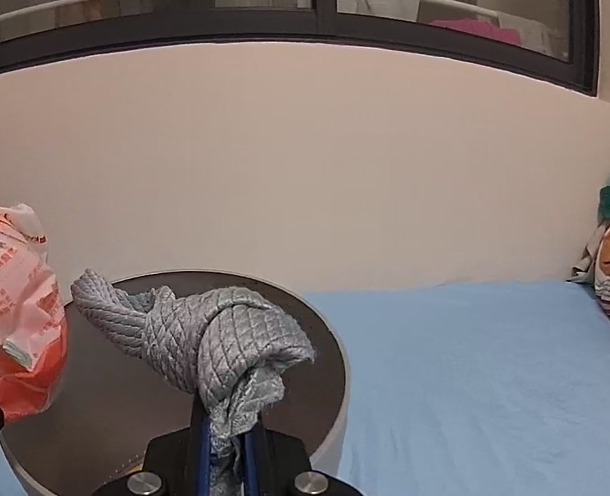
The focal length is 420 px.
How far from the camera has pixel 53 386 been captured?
135 mm

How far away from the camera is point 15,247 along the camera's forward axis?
0.13 metres

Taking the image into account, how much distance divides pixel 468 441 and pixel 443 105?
0.61m

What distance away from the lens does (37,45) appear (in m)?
0.64

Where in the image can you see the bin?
[328, 417]

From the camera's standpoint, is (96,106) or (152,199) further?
(152,199)

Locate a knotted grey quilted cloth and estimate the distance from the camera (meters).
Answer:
[203,336], 0.108 meters

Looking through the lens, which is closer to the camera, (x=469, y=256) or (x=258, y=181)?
(x=258, y=181)

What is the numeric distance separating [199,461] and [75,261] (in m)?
0.83

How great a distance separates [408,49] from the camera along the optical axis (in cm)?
79.3

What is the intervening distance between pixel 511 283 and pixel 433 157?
0.38m

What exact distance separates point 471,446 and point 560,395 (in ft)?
0.77

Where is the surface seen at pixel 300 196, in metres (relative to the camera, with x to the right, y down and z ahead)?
(-0.007, -0.099, 0.816)

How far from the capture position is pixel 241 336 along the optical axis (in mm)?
105

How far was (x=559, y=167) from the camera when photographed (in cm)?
89.2

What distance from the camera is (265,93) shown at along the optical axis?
0.73 meters

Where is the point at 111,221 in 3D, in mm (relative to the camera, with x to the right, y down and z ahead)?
(-370, -58, 760)

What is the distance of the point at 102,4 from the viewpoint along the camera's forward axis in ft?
2.31

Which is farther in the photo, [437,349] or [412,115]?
[412,115]

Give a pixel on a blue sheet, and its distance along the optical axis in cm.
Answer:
(499,404), 59.9 cm
